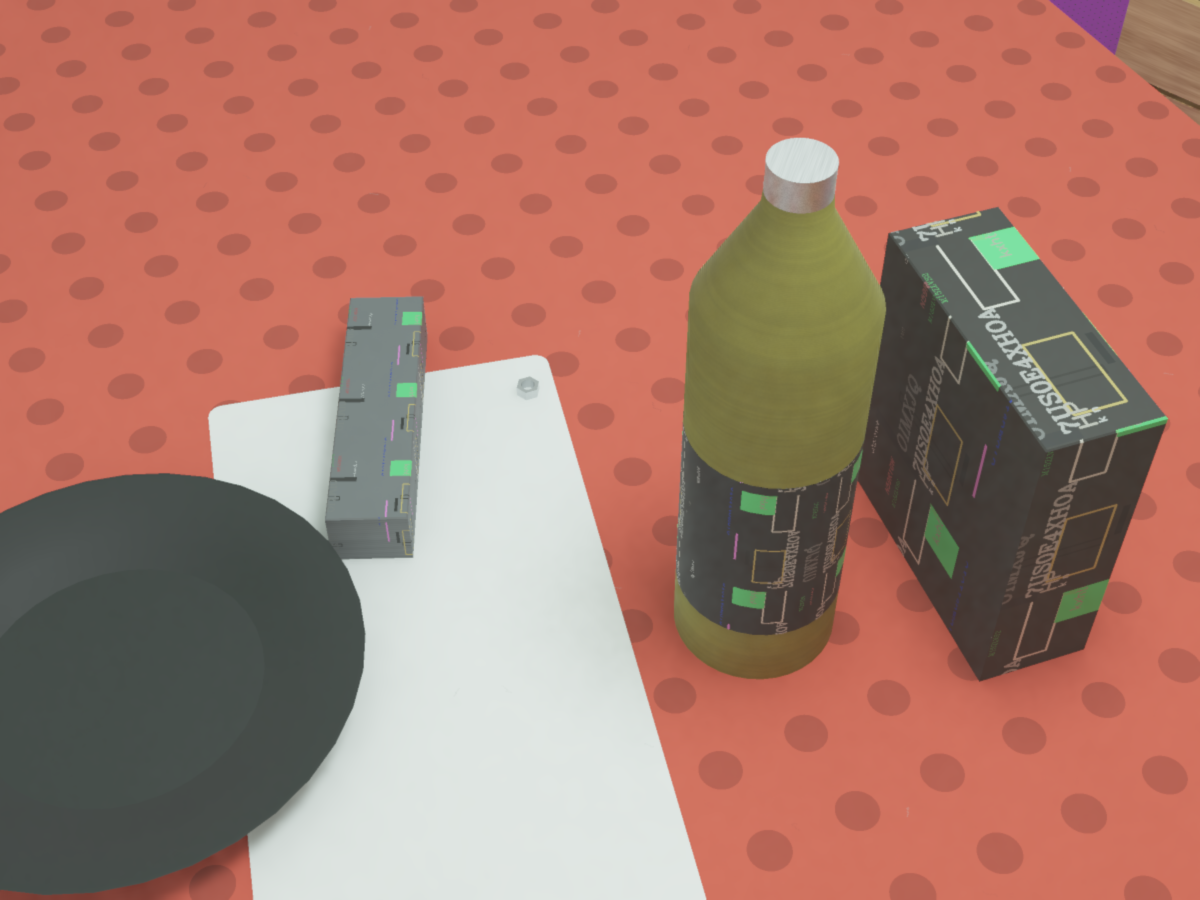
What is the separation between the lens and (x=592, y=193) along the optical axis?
3.796ft

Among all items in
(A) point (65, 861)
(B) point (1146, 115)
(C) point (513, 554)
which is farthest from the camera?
(B) point (1146, 115)

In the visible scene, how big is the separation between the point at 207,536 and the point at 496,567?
164 millimetres

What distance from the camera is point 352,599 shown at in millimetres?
889

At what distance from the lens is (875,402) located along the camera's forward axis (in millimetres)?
919

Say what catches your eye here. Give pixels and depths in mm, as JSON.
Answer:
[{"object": "nut", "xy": [527, 392], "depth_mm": 1015}, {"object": "plate", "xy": [161, 675], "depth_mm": 878}]

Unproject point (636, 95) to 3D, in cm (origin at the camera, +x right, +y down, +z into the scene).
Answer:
(2.7, -26.5, 123.5)

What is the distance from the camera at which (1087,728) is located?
2.819ft

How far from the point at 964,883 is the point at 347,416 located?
1.407 ft

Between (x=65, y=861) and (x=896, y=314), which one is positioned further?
(x=896, y=314)

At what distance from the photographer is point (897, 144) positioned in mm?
1193

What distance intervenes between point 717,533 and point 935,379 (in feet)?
0.459

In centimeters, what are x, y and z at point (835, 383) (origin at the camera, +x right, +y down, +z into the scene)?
(10.3, -2.9, 72.1)

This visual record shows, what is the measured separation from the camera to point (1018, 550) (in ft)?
2.612

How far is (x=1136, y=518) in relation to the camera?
0.955 meters

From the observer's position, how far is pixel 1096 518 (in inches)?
31.47

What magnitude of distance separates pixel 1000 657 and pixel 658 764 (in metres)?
0.189

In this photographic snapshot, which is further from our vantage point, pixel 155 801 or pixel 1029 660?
pixel 1029 660
